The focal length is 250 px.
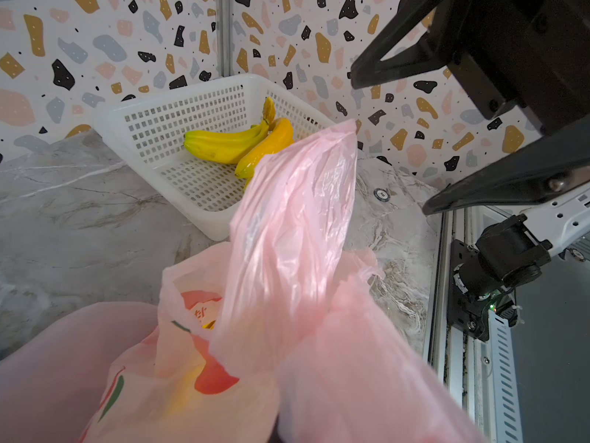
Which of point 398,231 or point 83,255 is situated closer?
point 83,255

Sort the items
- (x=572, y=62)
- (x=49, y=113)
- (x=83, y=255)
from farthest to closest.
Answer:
(x=49, y=113), (x=83, y=255), (x=572, y=62)

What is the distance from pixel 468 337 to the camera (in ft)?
1.283

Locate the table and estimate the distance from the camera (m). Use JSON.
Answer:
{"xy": [57, 214], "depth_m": 0.385}

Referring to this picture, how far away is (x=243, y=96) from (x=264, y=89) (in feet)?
0.159

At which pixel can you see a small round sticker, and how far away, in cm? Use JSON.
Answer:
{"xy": [382, 193], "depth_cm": 57.8}

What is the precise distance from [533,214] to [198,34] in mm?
793

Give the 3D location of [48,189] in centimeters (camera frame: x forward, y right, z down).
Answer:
(40.8, -37.4, -4.5)

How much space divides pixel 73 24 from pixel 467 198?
2.050 ft

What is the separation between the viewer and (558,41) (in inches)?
4.17

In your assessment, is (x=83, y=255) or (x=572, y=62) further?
(x=83, y=255)

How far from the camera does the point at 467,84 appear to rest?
0.161 meters

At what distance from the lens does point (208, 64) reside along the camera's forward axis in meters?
0.723

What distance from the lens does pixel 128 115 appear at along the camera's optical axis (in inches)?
16.10

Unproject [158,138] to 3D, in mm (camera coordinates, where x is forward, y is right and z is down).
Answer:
(456, -236, -135)

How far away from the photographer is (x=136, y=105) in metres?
0.411

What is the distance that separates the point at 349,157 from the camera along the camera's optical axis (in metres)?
0.121

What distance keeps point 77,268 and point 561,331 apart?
2.675 feet

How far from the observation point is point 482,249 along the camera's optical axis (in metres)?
0.389

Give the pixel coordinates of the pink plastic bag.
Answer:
(294, 230)
